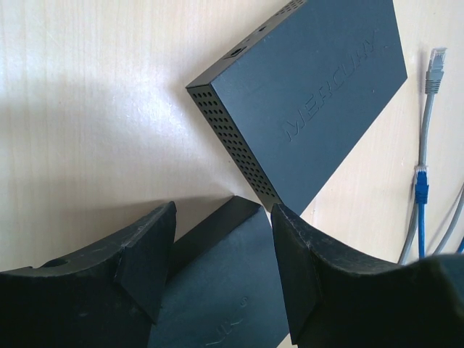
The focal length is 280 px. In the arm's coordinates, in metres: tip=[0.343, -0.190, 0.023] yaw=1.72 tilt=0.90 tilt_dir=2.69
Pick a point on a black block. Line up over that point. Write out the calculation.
Black block: at (293, 96)
Spot straight below the gripper: (207, 202)
Offset right in the image ≈ 0.042 m
Offset up in the image ≈ 0.058 m
Image right, in the arm's axes = (cos(yaw), sin(yaw)) = (cos(1.72), sin(1.72)) = (-0.149, 0.989)
Image up, in the arm's axes = (-sin(yaw), cos(yaw)) = (-0.989, -0.149)
Move = offset right * image right + offset up * image up = 0.042 * (-0.149, 0.989) + 0.058 * (-0.989, -0.149) = (-0.064, 0.033) m
New position = tip + move = (0.343, -0.190) + (-0.064, 0.033) = (0.279, -0.157) m
Length of the move = sqrt((-0.064)^2 + 0.033^2) = 0.072 m
Lined up to begin with (within 0.02 m)? 0.072 >= 0.02, so no
